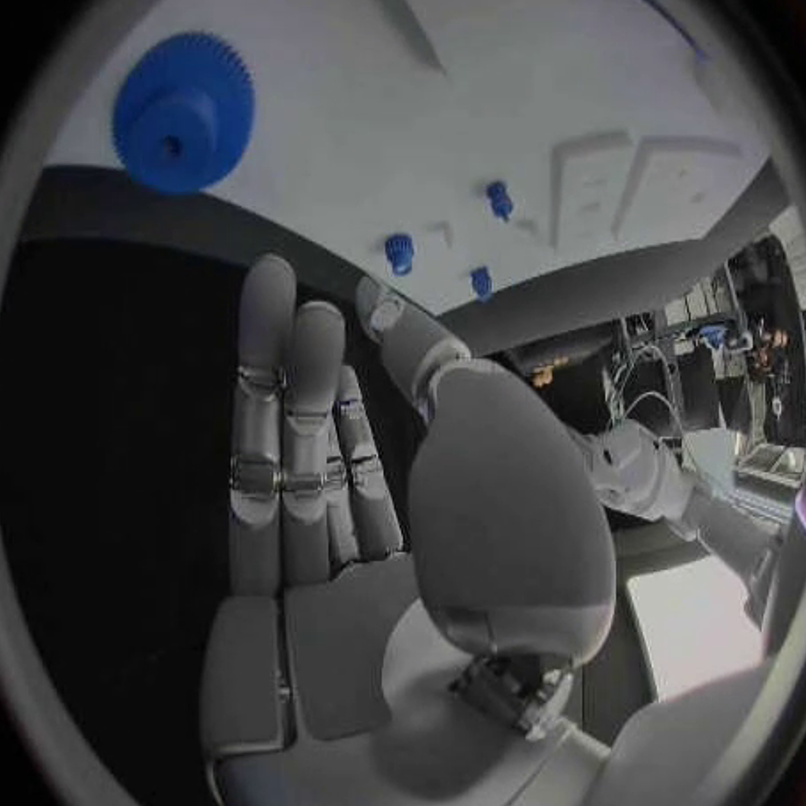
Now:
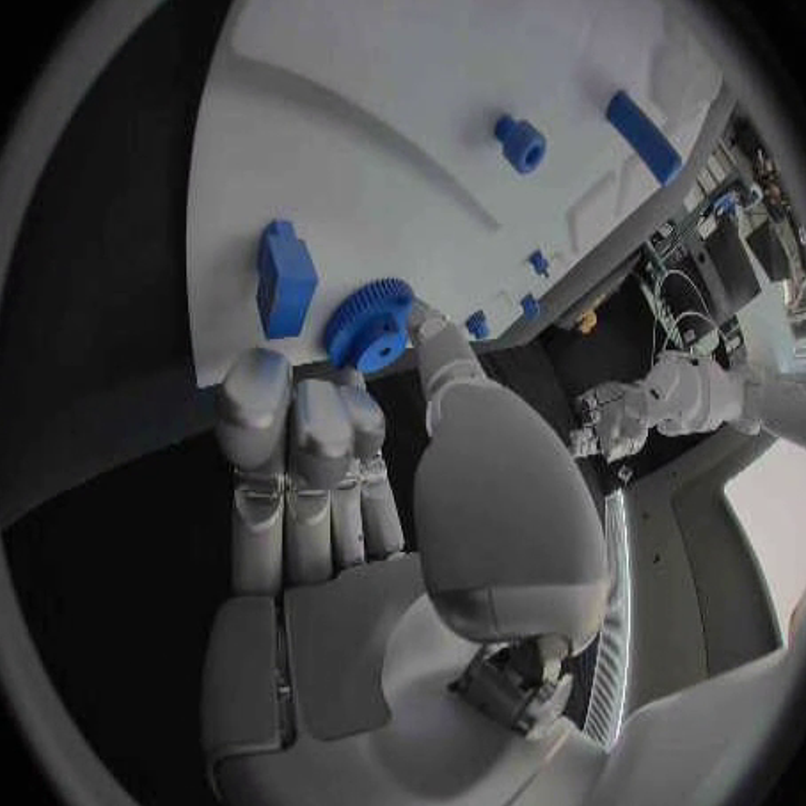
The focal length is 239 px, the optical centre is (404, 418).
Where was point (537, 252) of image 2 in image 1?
[500, 183]
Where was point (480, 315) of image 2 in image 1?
[405, 237]
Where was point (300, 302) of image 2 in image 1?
moved
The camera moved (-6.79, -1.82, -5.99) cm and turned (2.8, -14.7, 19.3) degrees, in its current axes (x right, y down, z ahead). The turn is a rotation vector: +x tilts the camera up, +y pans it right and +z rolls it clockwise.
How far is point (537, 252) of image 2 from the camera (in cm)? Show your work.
Same point in image 1: (500, 183)
Lens distortion: too large to triangulate
Depth by eye ≈ 17.1 cm
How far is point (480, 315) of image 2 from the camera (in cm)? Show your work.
Same point in image 1: (405, 237)
Lens distortion: too large to triangulate
Depth by eye ≈ 22.1 cm
